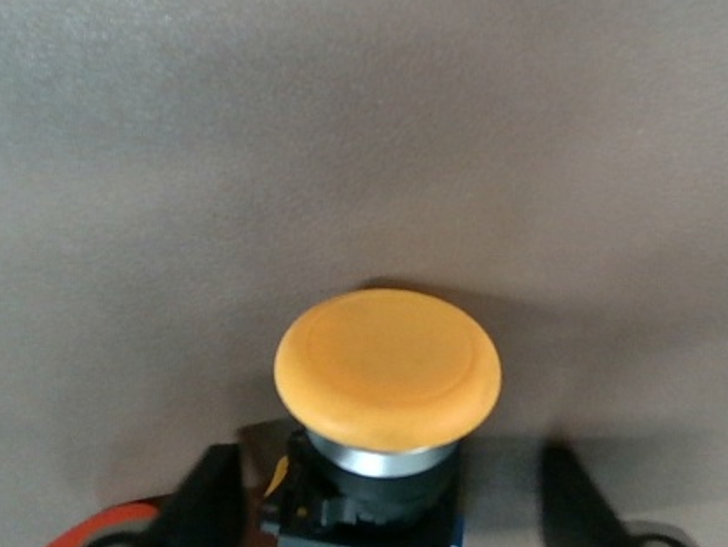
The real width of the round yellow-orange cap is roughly 3.9 centimetres.
